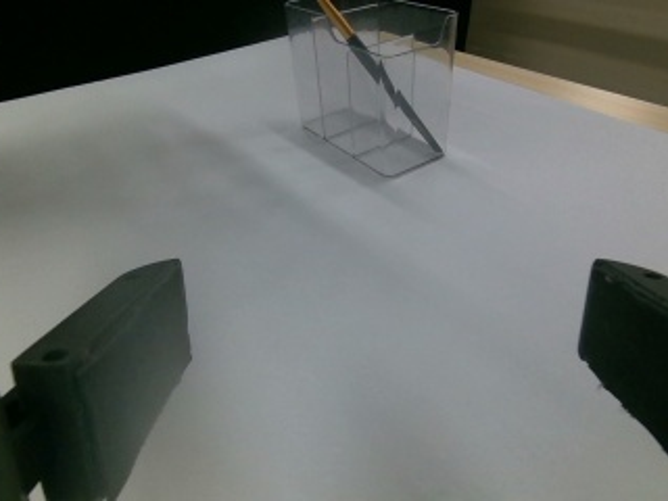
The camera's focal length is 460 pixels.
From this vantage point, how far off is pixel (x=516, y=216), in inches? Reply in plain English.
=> The z-distance from the camera to pixel (x=516, y=216) is 10.9 in.
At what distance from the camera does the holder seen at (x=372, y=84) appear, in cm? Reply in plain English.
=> Looking through the camera, the holder seen at (x=372, y=84) is about 28.8 cm away.
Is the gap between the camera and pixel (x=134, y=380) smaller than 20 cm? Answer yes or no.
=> yes
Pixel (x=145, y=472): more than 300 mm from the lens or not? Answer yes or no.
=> no
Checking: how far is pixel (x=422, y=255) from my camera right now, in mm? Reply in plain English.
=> In this image, the depth of pixel (x=422, y=255) is roughly 256 mm.
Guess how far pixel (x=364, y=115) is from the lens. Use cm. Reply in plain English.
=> From the lens, pixel (x=364, y=115) is about 31.0 cm away.
